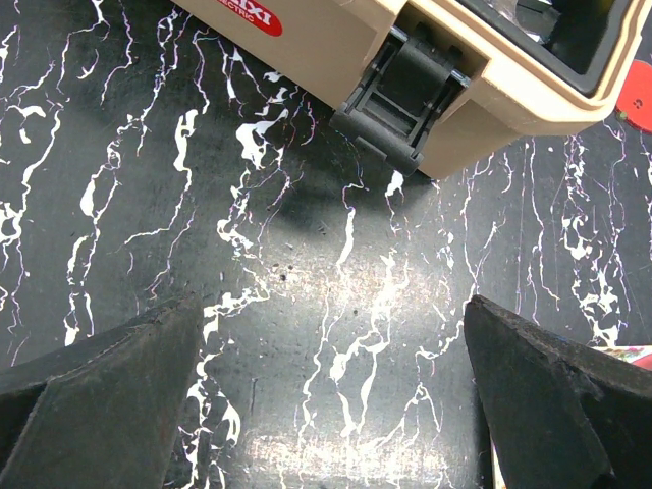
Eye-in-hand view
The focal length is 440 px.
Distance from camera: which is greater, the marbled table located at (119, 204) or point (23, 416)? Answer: Looks like the marbled table located at (119, 204).
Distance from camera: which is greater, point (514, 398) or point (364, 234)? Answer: Looks like point (364, 234).
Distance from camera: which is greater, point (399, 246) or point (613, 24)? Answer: Looks like point (399, 246).
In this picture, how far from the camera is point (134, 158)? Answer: 13.4 inches from the camera.
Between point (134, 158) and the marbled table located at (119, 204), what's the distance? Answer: Best guess: 1.5 inches.
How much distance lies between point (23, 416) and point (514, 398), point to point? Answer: Roughly 4.0 inches.
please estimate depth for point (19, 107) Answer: About 13.0 inches.
